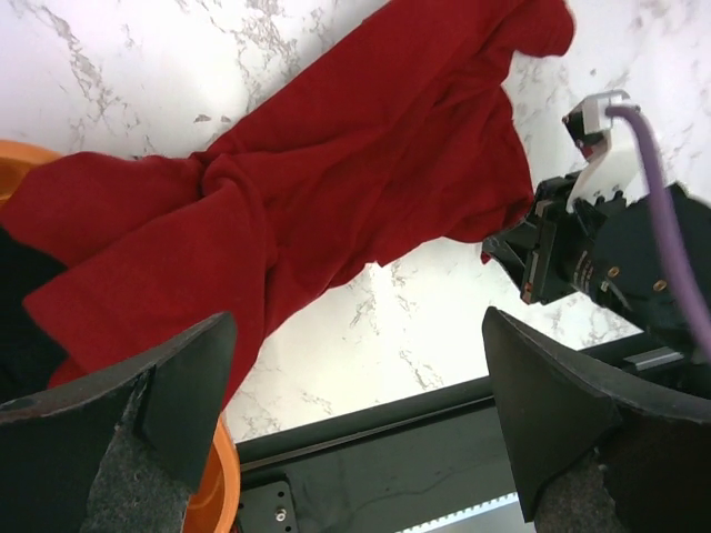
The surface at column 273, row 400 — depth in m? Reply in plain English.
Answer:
Roughly 0.433 m from the viewpoint.
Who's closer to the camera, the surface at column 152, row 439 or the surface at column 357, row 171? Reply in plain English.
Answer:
The surface at column 152, row 439, I think.
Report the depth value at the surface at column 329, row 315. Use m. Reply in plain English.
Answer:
The surface at column 329, row 315 sits about 0.435 m away.
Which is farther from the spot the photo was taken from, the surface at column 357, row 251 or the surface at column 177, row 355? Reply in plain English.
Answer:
Looks like the surface at column 357, row 251.
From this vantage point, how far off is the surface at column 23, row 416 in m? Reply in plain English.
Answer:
Roughly 0.064 m.
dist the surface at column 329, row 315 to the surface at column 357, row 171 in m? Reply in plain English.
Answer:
They're about 0.143 m apart.
